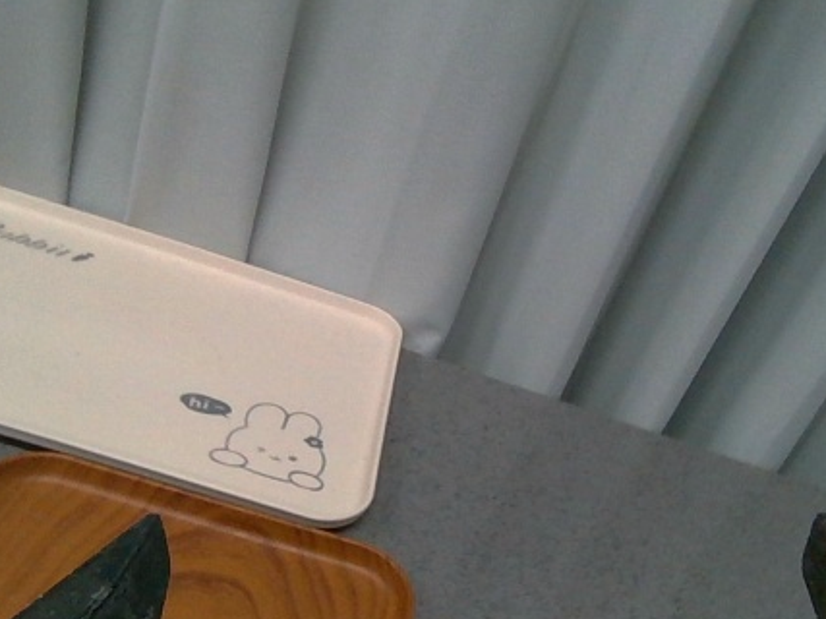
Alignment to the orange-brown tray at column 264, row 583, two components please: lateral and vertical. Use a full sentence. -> The alignment correction needed for the orange-brown tray at column 264, row 583 in the end effector's frame is 81 millimeters left and 219 millimeters down.
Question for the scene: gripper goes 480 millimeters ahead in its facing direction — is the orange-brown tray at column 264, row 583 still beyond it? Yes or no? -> no
